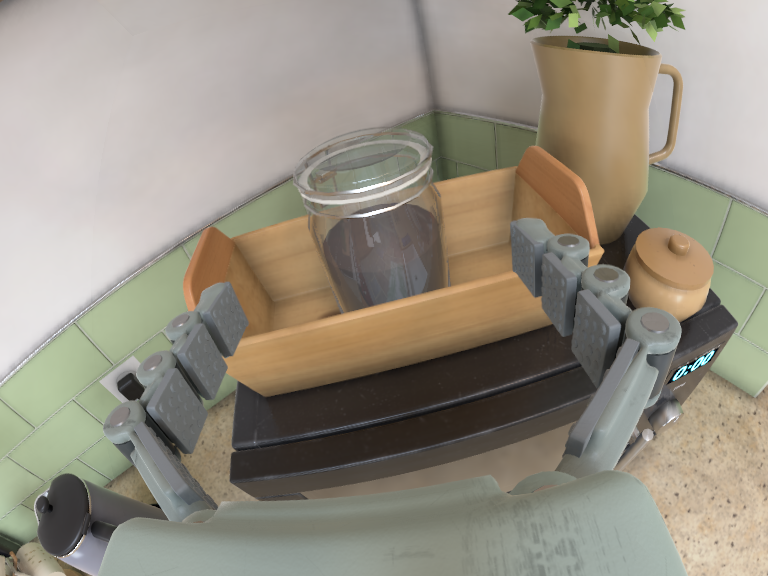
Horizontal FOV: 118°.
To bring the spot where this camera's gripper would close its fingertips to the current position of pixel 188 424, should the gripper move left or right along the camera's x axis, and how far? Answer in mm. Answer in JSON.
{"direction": "left", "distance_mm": 56}

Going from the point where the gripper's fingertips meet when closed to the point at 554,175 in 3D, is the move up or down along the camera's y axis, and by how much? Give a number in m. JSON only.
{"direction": "up", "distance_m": 0.084}

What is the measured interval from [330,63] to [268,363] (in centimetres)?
47.8

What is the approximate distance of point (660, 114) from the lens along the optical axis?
359 millimetres

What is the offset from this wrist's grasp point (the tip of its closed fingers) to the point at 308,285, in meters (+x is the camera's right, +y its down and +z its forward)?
(-0.073, 0.003, 0.231)

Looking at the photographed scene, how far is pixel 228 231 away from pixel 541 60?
46.8 cm

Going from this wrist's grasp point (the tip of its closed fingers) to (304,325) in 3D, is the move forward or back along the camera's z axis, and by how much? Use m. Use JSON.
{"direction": "forward", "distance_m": 0.087}

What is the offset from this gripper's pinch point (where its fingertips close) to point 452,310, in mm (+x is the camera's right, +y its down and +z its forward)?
(52, 21, 100)

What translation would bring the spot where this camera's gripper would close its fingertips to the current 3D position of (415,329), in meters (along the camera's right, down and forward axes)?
(0.027, 0.035, 0.110)

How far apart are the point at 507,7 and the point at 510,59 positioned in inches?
3.45

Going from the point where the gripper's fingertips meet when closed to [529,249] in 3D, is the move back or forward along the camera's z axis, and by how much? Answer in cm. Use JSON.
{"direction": "back", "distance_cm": 2.7}

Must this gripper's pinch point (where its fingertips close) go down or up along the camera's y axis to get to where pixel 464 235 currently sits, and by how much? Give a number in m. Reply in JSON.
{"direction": "up", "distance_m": 0.048}

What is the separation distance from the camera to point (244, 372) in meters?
0.264

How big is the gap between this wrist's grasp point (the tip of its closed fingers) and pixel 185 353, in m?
0.077

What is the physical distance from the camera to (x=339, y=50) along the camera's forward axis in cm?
50.6

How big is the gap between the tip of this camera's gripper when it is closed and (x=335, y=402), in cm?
17.3

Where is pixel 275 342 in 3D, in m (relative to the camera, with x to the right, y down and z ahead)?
(-0.072, 0.036, 0.240)

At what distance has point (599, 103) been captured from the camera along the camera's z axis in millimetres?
255

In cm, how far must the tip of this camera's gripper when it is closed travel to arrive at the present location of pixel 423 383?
16.3

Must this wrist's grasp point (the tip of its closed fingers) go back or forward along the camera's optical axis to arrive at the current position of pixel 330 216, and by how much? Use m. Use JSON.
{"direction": "forward", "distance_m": 0.078}
